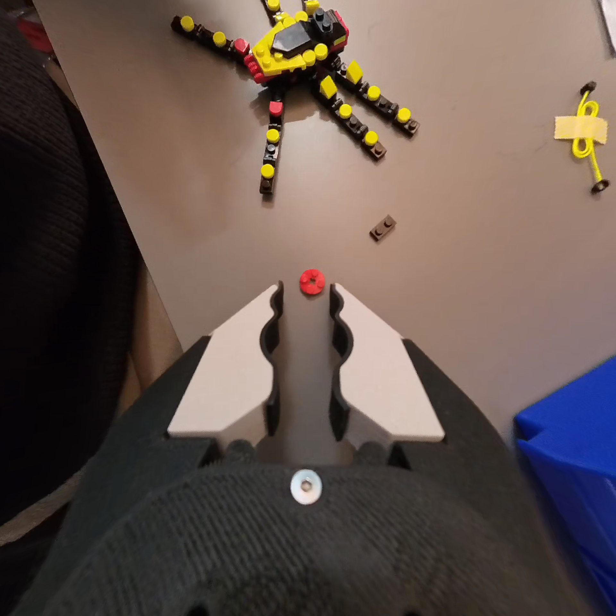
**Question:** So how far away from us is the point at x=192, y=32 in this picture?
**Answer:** 169mm.

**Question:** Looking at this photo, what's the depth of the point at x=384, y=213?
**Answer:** 169mm.

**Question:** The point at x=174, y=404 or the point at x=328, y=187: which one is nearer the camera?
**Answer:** The point at x=174, y=404.

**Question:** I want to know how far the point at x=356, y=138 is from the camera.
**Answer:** 171mm.

